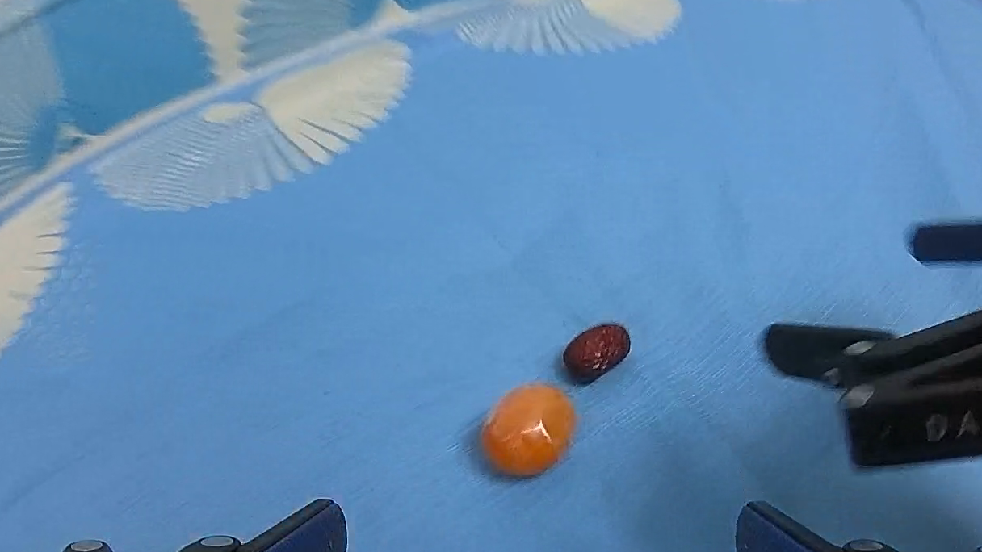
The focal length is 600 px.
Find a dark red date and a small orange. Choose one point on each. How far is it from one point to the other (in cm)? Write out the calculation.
Dark red date: pixel (598, 351), depth ~ 26.2 cm
Small orange: pixel (529, 429), depth ~ 22.9 cm
Offset in the image plane ~ 4.2 cm
Depth offset = 26.2 - 22.9 = 3.3 cm
Total distance = sqrt(offset in the image plane**2 + depth offset**2) = sqrt(4.2**2 + 3.3**2) = 5.3 cm
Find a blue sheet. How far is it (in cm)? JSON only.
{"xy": [321, 347], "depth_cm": 28.1}
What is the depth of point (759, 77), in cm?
43.4
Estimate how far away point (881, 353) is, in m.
0.14
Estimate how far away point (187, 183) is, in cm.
35.5
